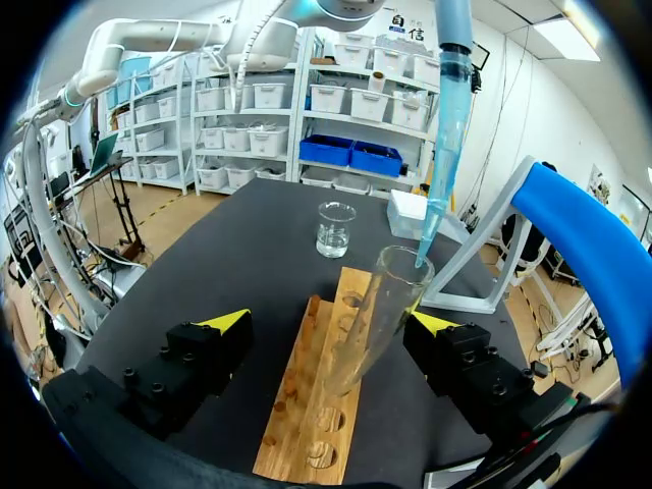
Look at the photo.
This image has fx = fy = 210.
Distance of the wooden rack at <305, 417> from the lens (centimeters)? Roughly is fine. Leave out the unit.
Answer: 11
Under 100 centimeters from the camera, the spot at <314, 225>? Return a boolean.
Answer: True
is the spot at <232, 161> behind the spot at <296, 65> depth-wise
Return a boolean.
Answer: True
